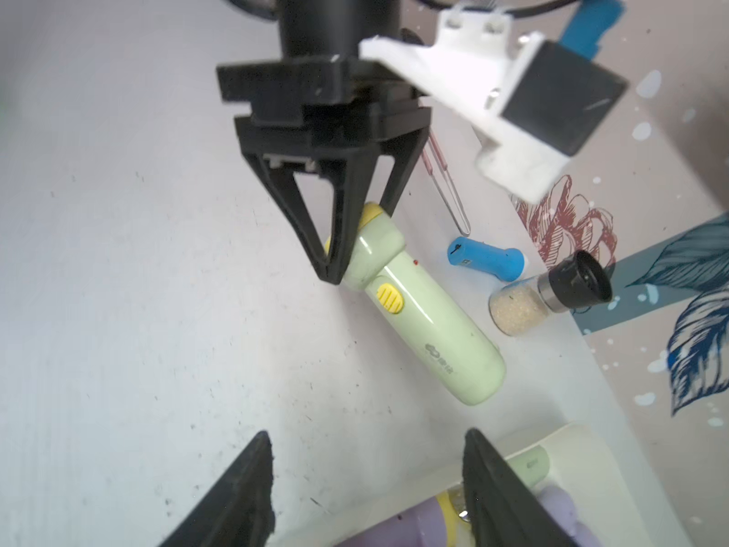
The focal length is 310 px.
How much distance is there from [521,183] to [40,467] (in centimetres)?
30.0

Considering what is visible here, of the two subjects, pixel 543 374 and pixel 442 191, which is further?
pixel 442 191

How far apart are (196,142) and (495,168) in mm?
324

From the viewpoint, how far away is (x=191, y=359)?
0.806 ft

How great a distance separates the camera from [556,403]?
0.419 metres

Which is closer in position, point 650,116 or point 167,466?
point 167,466

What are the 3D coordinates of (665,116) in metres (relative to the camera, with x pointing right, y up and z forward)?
(0.441, 0.214, 0.438)

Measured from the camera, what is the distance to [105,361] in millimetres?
221

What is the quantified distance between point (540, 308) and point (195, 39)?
0.534m

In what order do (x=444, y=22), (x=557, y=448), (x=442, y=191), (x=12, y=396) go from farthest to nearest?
(x=442, y=191)
(x=557, y=448)
(x=12, y=396)
(x=444, y=22)

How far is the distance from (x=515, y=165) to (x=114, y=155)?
0.337 m

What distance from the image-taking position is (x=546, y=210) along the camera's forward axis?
1.909 ft

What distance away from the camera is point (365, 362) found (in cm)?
31.3

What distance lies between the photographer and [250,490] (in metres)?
0.077

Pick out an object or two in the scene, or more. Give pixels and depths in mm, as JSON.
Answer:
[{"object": "pale green flashlight", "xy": [432, 327], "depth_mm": 166}]

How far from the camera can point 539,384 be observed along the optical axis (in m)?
0.419

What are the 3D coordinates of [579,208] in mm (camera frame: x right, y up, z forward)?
(383, 107, 538)

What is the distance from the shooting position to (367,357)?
0.317 m
